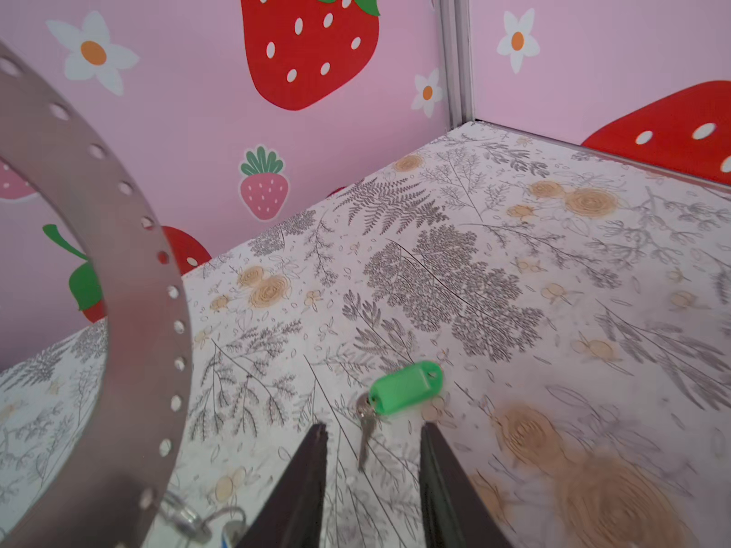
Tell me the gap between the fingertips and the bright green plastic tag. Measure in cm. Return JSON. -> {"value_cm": 10.6}
